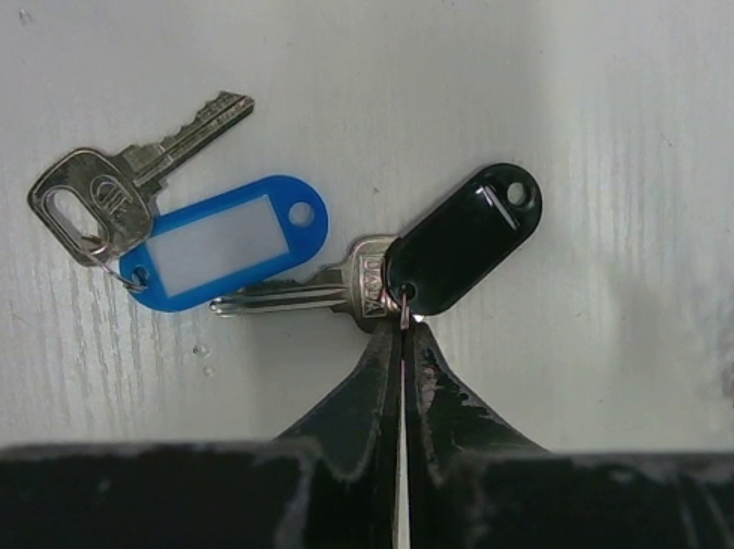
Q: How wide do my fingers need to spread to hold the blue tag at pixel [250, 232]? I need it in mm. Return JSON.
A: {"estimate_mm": 21}
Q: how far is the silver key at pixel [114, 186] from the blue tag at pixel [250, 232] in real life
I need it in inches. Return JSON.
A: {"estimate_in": 1.2}
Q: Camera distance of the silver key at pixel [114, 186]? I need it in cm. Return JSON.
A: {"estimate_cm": 12.9}
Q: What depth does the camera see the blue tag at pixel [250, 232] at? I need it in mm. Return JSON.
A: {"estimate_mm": 137}
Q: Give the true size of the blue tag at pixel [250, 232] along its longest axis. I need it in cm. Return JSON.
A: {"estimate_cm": 4.8}
